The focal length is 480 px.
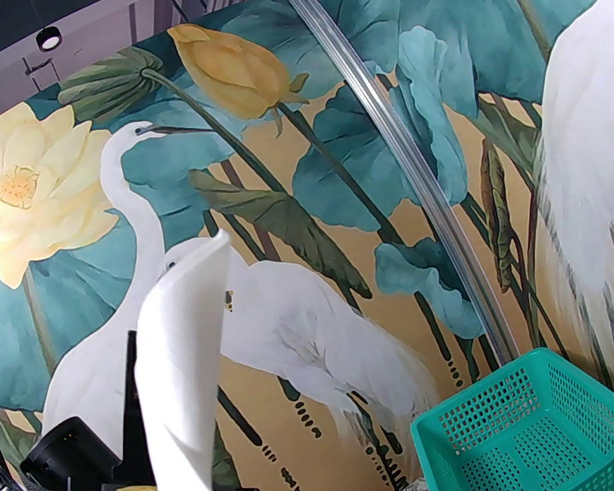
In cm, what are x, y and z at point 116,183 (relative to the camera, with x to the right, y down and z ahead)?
(-30.9, -10.6, 73.2)

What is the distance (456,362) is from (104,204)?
687 mm

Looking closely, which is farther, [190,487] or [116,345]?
[116,345]

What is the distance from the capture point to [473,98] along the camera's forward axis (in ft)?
2.153

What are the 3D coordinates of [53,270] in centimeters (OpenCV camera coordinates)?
(-40.5, 3.4, 68.3)

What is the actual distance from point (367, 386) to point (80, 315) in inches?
19.49

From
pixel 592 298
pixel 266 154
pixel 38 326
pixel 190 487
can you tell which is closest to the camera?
pixel 190 487

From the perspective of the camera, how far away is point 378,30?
0.755m

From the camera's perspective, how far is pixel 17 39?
2337 millimetres

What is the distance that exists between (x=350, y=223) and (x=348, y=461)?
1.367ft

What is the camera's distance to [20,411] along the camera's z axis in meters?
0.632

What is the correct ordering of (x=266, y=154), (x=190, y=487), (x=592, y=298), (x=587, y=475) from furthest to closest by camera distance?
(x=266, y=154)
(x=592, y=298)
(x=587, y=475)
(x=190, y=487)

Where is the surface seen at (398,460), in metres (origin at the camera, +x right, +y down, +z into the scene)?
(0.173, 0.386, 0.790)

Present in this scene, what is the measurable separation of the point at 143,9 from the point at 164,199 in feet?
11.470

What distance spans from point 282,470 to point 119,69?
0.758m

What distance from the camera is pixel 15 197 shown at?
68.1 cm

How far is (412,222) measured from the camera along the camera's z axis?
86.1 cm

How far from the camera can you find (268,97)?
2.699 ft

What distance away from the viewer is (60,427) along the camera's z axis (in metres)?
0.253

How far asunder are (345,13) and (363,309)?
54.2 centimetres

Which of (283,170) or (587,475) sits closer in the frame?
(587,475)

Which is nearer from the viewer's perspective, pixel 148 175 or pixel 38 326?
pixel 38 326

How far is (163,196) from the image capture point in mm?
749
